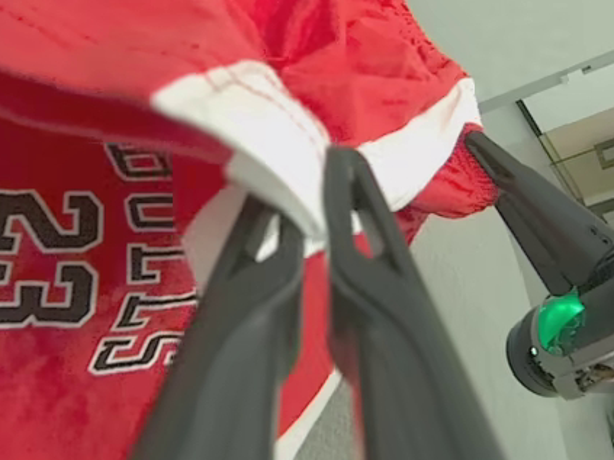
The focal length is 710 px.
camera range gap the surface at x=497, y=21 over the surface at x=82, y=324: 679 millimeters.
the surface at x=18, y=420 depth from viewpoint: 169 millimeters.
sensor-to-surface at x=604, y=126 distance: 3514 millimeters.
the surface at x=12, y=153 camera distance: 169 millimeters.
depth diff the surface at x=2, y=457 - the surface at x=407, y=311: 88 millimeters.
est. distance the surface at x=82, y=324 to the surface at x=497, y=21: 790 millimeters.
